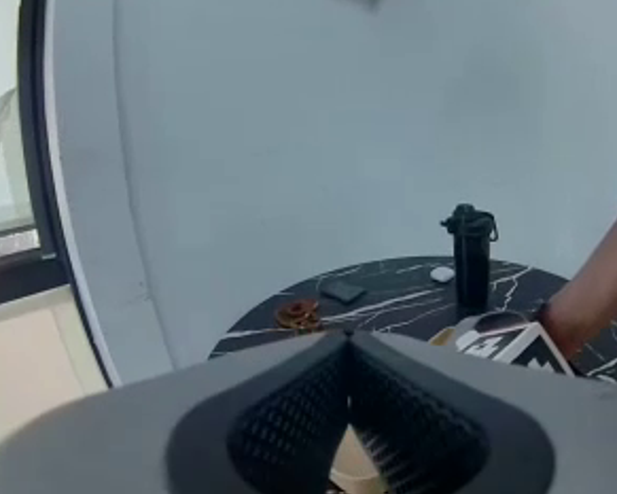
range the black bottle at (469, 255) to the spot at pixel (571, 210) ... 19.6 inches
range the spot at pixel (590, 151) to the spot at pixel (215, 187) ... 39.8 inches
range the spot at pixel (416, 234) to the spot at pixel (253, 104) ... 30.7 inches
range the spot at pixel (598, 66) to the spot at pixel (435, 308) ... 31.5 inches
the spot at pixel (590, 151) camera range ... 26.7 inches
